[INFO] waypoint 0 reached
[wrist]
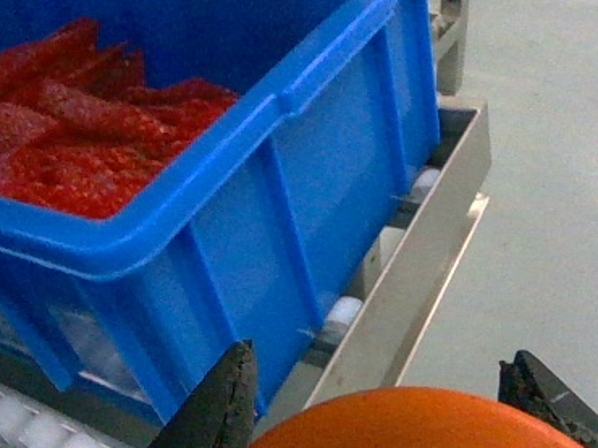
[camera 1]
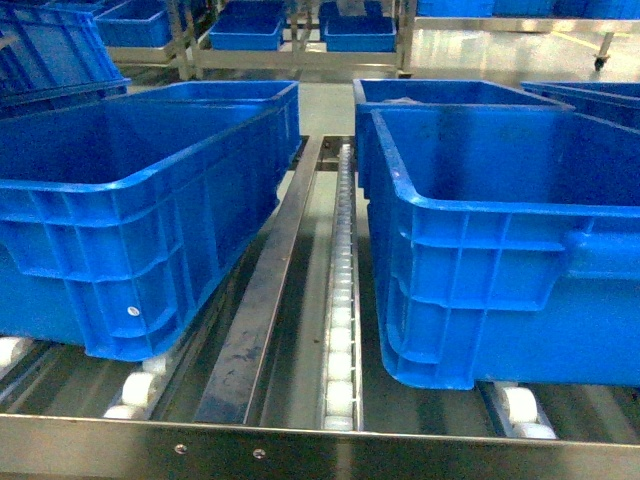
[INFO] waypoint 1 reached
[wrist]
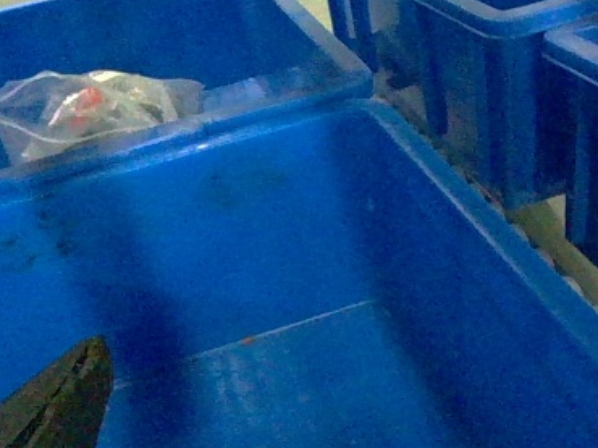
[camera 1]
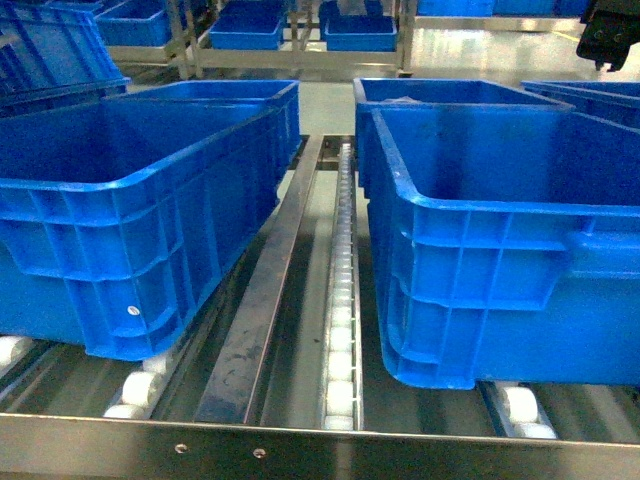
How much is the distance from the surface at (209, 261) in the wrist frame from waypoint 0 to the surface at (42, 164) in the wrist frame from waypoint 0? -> 245 millimetres.
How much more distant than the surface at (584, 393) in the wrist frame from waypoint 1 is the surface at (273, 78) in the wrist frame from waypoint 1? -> 481 millimetres.
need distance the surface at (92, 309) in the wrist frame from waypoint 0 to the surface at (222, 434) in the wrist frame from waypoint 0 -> 214 millimetres.
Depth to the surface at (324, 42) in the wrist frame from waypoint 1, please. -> 496 millimetres.
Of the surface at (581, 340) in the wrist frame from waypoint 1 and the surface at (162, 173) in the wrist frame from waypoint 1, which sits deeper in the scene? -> The surface at (162, 173) in the wrist frame from waypoint 1.
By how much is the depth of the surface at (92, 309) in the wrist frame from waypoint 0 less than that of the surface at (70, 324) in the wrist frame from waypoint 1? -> 178 millimetres.
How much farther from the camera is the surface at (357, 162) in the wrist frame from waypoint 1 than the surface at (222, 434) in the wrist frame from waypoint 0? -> 370 millimetres.
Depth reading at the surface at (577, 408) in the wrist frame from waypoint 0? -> 81 millimetres.
